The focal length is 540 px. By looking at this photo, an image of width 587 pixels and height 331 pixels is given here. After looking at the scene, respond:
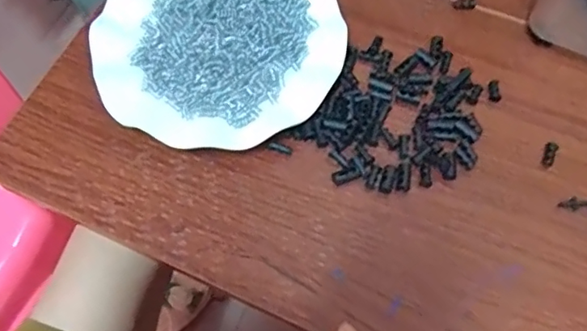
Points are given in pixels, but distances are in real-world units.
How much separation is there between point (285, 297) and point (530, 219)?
17.0cm

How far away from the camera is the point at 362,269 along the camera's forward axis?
1.155 feet

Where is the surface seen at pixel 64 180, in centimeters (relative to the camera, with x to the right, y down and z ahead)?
(-16.0, 1.1, 37.2)

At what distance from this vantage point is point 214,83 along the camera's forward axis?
0.390 metres

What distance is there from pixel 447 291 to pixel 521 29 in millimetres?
218

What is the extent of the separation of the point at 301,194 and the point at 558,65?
0.220m

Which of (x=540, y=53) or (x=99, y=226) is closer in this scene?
(x=99, y=226)

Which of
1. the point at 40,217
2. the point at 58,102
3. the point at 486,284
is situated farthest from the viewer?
the point at 40,217

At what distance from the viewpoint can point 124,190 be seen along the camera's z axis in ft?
1.220

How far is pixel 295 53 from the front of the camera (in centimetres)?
40.2

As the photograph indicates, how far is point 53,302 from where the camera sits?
0.432 metres

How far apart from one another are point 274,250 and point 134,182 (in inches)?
4.29

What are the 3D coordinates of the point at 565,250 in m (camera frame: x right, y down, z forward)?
(0.174, 0.054, 0.361)

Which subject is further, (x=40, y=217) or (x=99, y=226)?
(x=40, y=217)

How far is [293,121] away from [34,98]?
0.197 meters

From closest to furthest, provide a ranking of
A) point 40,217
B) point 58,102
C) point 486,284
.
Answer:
point 486,284
point 58,102
point 40,217

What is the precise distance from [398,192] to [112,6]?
0.834 feet

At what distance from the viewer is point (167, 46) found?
1.313ft

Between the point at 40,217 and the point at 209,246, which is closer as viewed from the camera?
the point at 209,246

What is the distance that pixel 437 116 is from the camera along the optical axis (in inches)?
15.49

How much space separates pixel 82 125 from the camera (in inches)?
15.26

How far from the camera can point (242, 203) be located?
37.0cm

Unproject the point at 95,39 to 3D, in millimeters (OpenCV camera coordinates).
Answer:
(-147, -93, 390)
